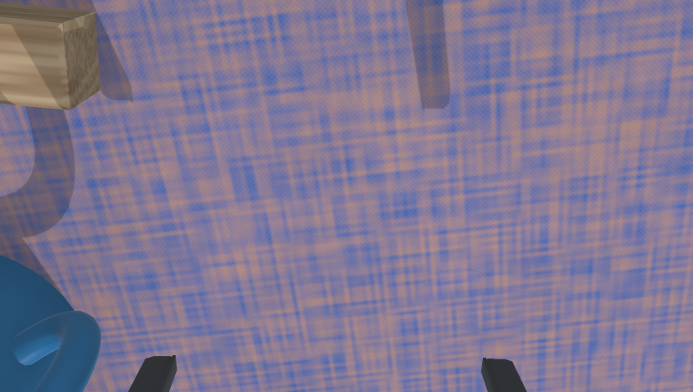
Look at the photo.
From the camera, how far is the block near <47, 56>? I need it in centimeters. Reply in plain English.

Relative to the camera, the block near <47, 56> sits at a depth of 14.8 centimeters.

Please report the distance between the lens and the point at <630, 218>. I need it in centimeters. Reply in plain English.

The estimated depth of the point at <630, 218> from the camera is 19.5 centimeters.

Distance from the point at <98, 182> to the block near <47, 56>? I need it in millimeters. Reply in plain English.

Measured point to point, the block near <47, 56> and the point at <98, 182> are 51 millimeters apart.

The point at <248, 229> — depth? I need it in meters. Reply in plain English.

Along the camera's viewing axis, the point at <248, 229> is 0.195 meters out.

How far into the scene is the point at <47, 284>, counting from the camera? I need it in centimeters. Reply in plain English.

Relative to the camera, the point at <47, 284> sits at a depth of 20.2 centimeters.

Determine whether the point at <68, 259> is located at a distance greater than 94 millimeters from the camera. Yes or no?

Yes.

